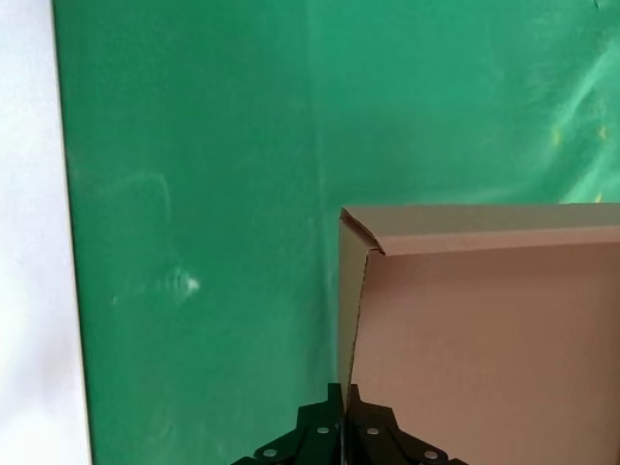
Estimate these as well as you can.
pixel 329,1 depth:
242 mm
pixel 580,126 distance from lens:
320 mm
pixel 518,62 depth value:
294 mm
